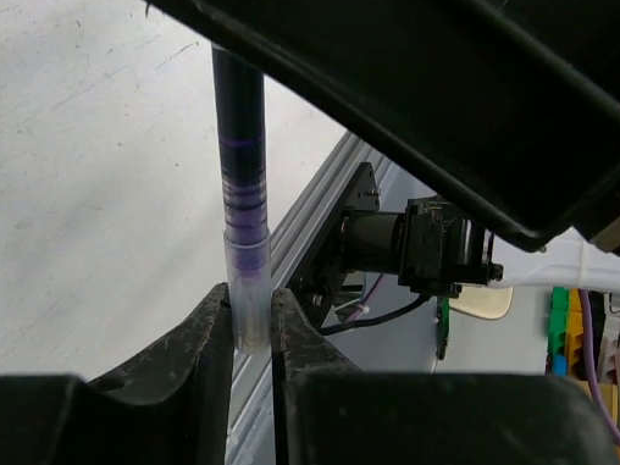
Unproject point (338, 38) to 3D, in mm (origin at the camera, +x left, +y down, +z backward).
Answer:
(-4, -28, -70)

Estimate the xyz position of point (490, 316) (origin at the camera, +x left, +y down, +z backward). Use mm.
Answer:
(-658, 310, -1802)

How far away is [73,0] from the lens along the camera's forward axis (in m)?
0.21

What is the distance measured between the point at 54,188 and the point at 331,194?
0.29m

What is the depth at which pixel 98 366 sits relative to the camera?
0.24 meters

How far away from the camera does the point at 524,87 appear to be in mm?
76

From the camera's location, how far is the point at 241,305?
0.415ft

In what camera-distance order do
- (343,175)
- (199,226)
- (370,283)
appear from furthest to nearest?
1. (370,283)
2. (343,175)
3. (199,226)

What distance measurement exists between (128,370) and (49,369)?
6.60 inches

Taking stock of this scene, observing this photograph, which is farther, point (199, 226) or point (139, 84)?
point (199, 226)

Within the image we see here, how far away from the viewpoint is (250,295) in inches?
4.91

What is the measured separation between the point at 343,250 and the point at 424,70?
1.331 feet

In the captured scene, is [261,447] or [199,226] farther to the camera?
[261,447]

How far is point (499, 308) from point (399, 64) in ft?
6.14

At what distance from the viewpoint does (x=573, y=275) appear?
1.267 feet

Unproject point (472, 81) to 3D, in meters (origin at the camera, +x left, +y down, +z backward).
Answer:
(-0.025, -0.023, -0.076)

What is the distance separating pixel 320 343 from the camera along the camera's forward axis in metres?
0.10

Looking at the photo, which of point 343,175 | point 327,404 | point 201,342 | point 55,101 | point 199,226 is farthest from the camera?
point 343,175

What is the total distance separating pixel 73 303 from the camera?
22.5 centimetres

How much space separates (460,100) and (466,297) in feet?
6.12

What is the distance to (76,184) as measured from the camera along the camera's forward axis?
22.2 cm

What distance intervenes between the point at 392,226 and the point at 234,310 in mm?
340
